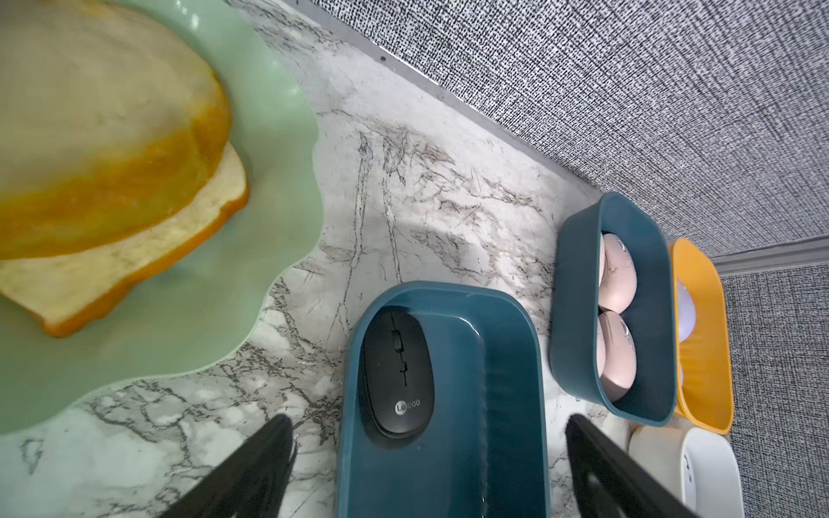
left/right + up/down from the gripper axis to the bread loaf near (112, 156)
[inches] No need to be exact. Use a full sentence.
Aiming the tool tip at the bread loaf near (112, 156) without moving forward requires 5 in to the left and 3 in up.
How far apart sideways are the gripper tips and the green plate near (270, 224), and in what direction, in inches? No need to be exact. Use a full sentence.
I need to move sideways to line up with the green plate near (270, 224), and the move is 4 in to the left.
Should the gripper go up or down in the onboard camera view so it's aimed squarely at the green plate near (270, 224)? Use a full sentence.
To point straight at the green plate near (270, 224), the robot's hand shifts in its camera picture up.
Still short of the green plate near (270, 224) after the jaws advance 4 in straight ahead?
yes
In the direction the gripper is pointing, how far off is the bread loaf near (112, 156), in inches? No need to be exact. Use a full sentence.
Along the gripper's pointing direction, the bread loaf near (112, 156) lies ahead of the fingertips by 3 in.
